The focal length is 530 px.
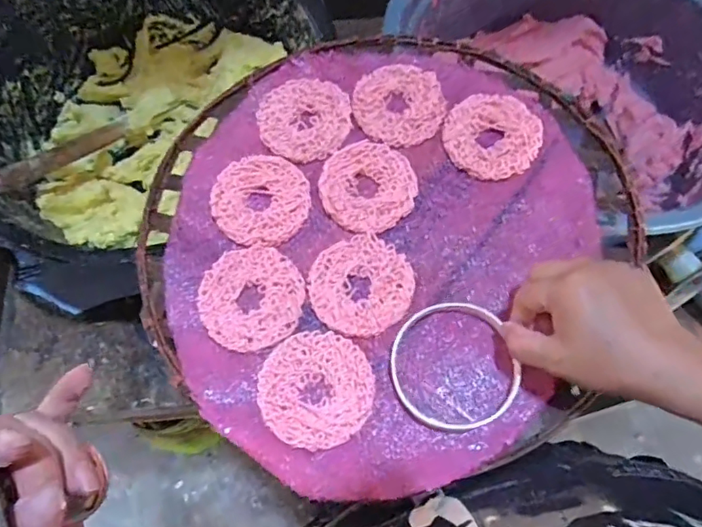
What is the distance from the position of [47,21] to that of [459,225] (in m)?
0.57

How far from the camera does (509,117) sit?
446mm

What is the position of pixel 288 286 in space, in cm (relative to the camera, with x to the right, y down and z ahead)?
(-4.7, 1.7, 40.0)

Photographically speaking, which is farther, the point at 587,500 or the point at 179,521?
the point at 179,521

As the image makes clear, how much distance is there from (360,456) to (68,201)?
0.48 m

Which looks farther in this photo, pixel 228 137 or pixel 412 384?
pixel 228 137

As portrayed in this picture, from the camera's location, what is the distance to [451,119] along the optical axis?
0.45 meters

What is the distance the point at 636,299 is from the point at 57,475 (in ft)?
0.99

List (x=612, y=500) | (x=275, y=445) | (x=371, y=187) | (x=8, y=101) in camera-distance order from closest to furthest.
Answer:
(x=612, y=500) → (x=275, y=445) → (x=371, y=187) → (x=8, y=101)

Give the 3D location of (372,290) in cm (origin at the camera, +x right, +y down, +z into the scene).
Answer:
(1.6, 2.0, 40.0)

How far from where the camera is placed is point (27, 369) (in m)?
0.60

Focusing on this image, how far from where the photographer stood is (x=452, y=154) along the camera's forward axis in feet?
1.44

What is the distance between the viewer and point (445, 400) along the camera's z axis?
1.213 ft

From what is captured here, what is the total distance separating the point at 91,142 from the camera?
24.03 inches

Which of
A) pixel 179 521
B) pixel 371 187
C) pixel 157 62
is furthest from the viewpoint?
pixel 179 521

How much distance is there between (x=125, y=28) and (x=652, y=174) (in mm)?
700

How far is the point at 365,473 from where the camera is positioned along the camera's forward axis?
13.65 inches

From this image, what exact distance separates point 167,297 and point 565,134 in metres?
0.36

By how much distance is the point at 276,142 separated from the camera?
1.470 ft

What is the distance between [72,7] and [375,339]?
579mm

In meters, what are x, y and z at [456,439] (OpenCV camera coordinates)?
(0.072, 0.120, 0.357)

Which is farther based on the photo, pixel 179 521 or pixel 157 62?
pixel 179 521

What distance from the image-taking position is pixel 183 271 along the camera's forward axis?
16.09 inches
